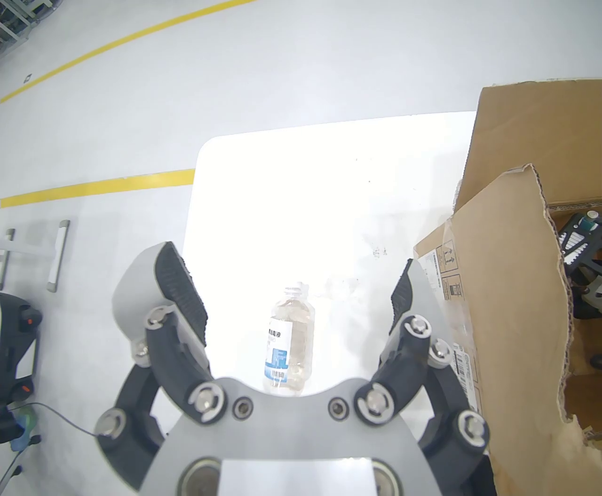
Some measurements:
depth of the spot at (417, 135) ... 429 millimetres
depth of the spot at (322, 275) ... 417 millimetres
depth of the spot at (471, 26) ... 1109 millimetres
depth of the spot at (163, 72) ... 1527 millimetres
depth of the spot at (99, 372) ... 1159 millimetres
